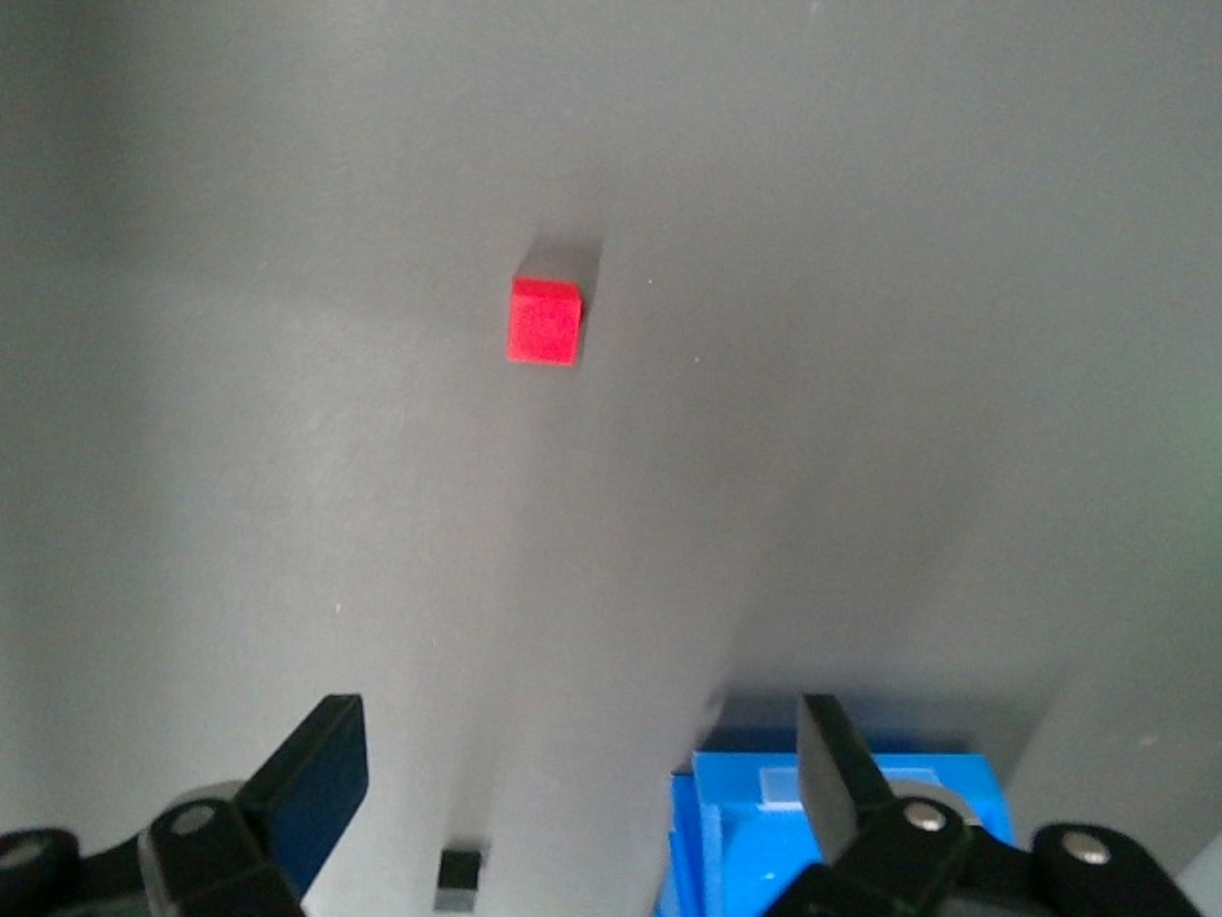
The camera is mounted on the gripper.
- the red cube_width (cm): 4
